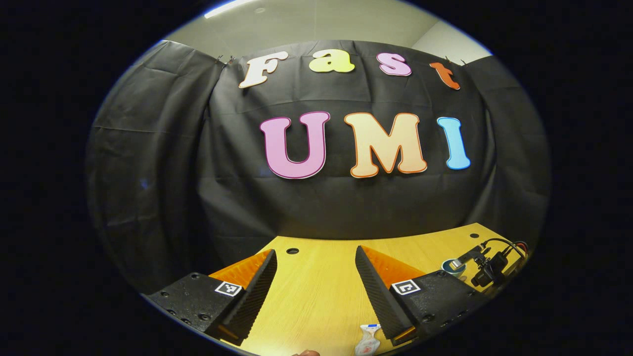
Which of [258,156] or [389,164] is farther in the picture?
[258,156]

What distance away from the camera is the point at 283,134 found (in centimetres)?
58.5

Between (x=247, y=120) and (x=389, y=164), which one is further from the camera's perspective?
(x=247, y=120)

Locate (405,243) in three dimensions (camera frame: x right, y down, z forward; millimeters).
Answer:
(371, 283, 525)

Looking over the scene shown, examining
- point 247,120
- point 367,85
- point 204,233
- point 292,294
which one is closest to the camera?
point 292,294

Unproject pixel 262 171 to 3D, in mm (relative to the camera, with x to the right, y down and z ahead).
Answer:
(-215, -52, 627)

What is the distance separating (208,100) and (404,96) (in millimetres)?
985

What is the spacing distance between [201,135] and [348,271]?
0.99 metres

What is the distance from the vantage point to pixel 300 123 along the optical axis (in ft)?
1.87

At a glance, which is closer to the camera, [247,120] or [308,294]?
[308,294]

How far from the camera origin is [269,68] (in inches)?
21.72

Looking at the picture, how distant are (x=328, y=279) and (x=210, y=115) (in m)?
0.99

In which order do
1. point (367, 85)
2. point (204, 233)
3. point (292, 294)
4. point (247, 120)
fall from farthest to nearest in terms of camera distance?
point (204, 233) > point (247, 120) > point (367, 85) > point (292, 294)

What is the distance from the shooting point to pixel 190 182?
2.105 ft

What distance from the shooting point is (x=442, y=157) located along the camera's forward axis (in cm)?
48.3

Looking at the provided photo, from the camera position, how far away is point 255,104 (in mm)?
589

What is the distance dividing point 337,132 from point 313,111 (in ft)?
0.44

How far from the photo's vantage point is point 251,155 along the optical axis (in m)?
0.62

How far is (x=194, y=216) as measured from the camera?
657 millimetres

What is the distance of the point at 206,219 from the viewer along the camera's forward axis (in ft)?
2.37

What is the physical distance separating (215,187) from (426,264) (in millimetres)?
970

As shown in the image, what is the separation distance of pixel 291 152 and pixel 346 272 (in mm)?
536

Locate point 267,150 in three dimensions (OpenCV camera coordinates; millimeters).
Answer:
(-189, -146, 605)
